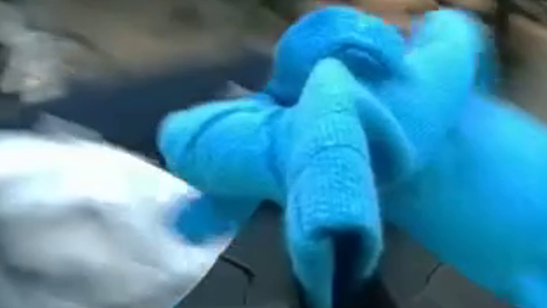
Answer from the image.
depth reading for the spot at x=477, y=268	11.4 cm
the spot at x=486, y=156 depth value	11.5 cm
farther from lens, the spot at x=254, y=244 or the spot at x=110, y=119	the spot at x=110, y=119
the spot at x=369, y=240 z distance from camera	7.4 cm
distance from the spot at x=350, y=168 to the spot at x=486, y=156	4.8 cm
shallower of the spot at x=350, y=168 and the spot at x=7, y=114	the spot at x=350, y=168
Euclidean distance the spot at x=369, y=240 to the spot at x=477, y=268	5.0 cm
